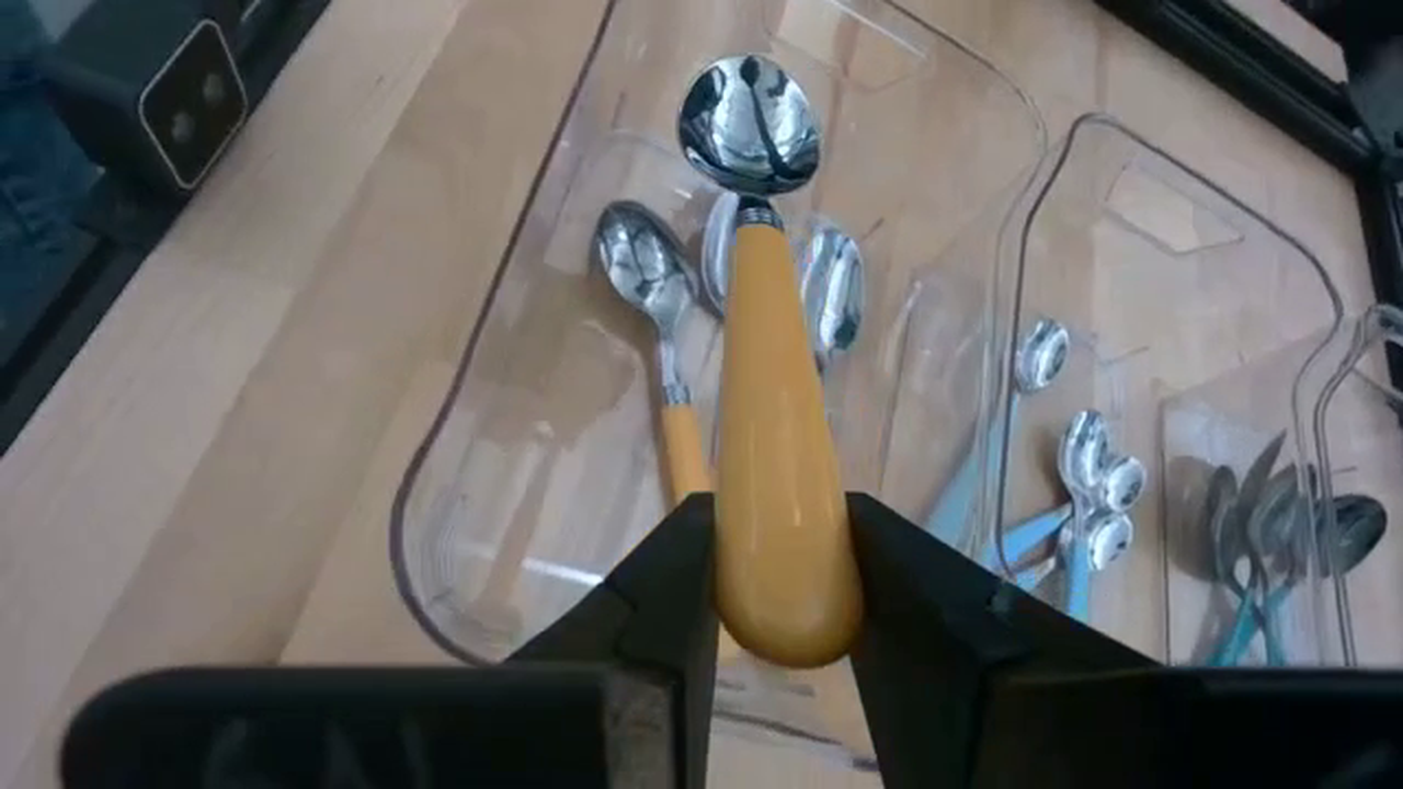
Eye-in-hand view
[INFO] the orange handle located at (785, 566) grip opening (centimetres): 1.6
[INFO] farther object (the orange handle located at (785, 566) | the silver spoon located at (1040, 358)): silver spoon
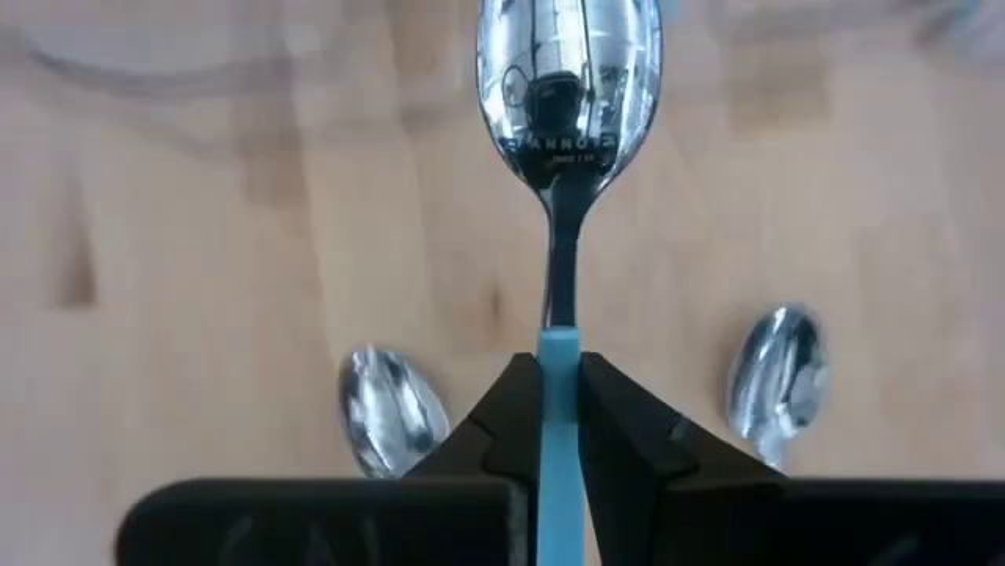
[INFO] farther object (the spoon located at (779, 374) | the light-blue handle located at (559, 485)): spoon
